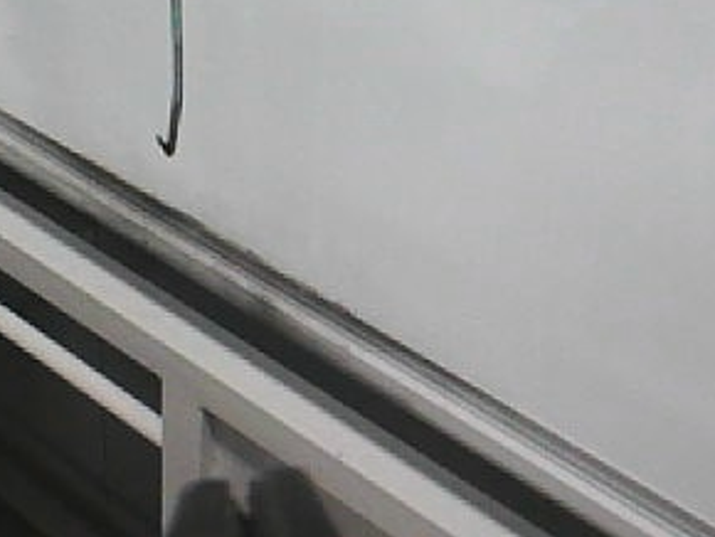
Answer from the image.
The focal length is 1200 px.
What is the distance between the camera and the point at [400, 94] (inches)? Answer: 11.7
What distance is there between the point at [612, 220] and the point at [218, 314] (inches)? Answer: 6.1
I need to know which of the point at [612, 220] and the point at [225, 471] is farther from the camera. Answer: point at [225, 471]
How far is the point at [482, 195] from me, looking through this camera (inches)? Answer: 11.7
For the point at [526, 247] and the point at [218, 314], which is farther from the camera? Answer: point at [218, 314]
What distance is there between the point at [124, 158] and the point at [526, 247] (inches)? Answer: 5.9
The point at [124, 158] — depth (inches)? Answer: 15.1
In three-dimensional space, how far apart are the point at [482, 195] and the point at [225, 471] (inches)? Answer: 7.5
